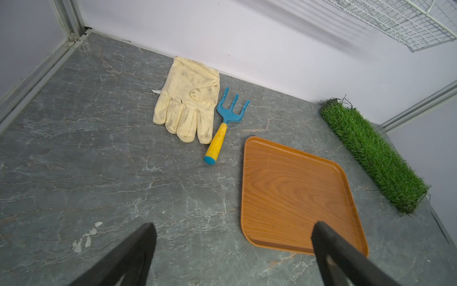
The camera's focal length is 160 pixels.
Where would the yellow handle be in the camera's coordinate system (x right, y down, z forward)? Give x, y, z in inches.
(-1.4, 1.0, 12.6)
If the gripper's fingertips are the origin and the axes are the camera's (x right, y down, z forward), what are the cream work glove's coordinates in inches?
(-4.0, -6.3, 12.0)
